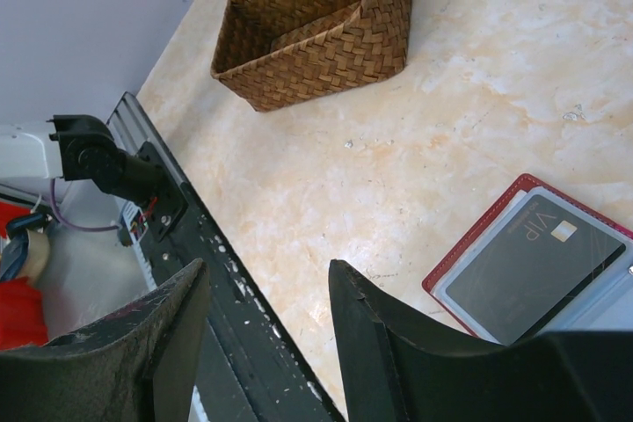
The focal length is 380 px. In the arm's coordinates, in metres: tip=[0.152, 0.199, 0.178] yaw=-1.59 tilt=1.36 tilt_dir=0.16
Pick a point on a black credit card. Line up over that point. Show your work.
Black credit card: pixel (548, 252)
Where the gripper would land: (425, 319)
Gap right in the image ≈ 0.082 m
Gap up in the image ≈ 0.029 m
Image right, in the arm's axes = (cos(yaw), sin(yaw)) = (cos(-1.59), sin(-1.59)) = (-0.019, -1.000)
Image up, in the arm's axes = (-sin(yaw), cos(yaw)) = (1.000, -0.019)
Move = gap right × image right + gap up × image up = 0.082 × (-0.019, -1.000) + 0.029 × (1.000, -0.019) = (0.027, -0.083) m
Goal = tip + move = (0.152, 0.199) + (0.027, -0.083) = (0.179, 0.116) m
Length of the move = √(0.027² + (-0.083)²) = 0.087 m
Already lined up (within 0.02 m)? 0.087 ≥ 0.02, so no
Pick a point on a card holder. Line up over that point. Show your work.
Card holder: pixel (592, 309)
Where the gripper would land: (425, 319)
Gap right in the image ≈ 0.094 m
Gap up in the image ≈ -0.006 m, after correcting for the viewing angle (in raw pixels, the point is above the landing spot)
Image right, in the arm's axes = (cos(yaw), sin(yaw)) = (cos(-1.59), sin(-1.59)) = (-0.019, -1.000)
Image up, in the arm's axes = (-sin(yaw), cos(yaw)) = (1.000, -0.019)
Move = gap right × image right + gap up × image up = 0.094 × (-0.019, -1.000) + (-0.006) × (1.000, -0.019) = (-0.008, -0.094) m
Goal = tip + move = (0.152, 0.199) + (-0.008, -0.094) = (0.144, 0.105) m
Length of the move = √((-0.008)² + (-0.094)²) = 0.094 m
Already lined up (within 0.02 m)? 0.094 ≥ 0.02, so no
